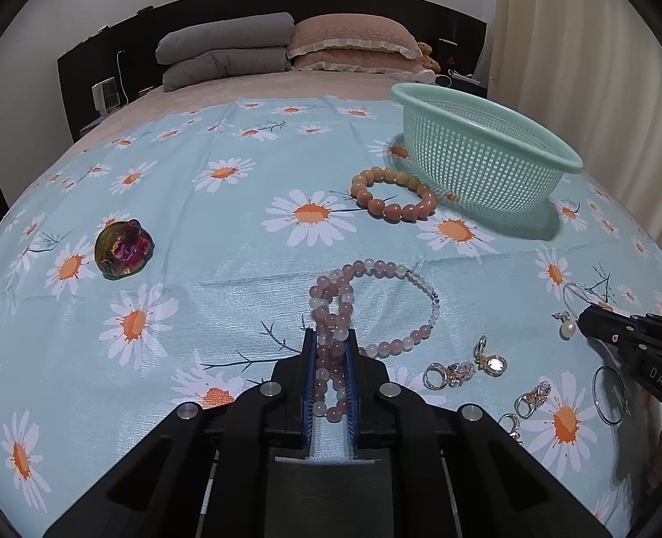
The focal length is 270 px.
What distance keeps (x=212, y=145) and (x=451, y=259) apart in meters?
0.270

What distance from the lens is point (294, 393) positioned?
0.252 ft

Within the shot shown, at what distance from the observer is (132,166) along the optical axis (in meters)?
0.247

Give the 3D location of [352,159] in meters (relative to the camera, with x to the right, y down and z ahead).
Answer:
(0.020, -0.105, 0.243)

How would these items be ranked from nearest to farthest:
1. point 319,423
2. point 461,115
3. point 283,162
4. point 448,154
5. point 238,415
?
point 238,415 → point 319,423 → point 448,154 → point 283,162 → point 461,115

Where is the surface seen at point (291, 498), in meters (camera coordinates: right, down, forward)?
(-0.014, 0.083, 0.070)

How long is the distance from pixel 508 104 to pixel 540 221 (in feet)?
4.967

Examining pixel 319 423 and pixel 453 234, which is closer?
pixel 319 423

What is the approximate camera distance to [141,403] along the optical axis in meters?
0.087

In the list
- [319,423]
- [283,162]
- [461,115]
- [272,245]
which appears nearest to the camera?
[319,423]

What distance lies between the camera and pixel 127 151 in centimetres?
29.4

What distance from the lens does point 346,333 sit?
11.4 centimetres

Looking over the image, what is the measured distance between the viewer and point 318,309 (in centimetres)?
12.8

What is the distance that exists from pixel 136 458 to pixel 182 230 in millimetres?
154

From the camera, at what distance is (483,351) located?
117 mm

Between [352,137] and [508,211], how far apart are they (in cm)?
18.6

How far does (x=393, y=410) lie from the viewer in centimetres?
6.9

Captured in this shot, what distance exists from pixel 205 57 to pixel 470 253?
1.300m

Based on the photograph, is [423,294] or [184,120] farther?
[184,120]

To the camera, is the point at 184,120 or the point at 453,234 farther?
the point at 184,120

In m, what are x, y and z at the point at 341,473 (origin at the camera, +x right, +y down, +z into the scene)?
(0.004, 0.076, 0.079)

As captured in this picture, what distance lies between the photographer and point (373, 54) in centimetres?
99.2

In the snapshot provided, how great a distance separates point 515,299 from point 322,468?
0.145 meters
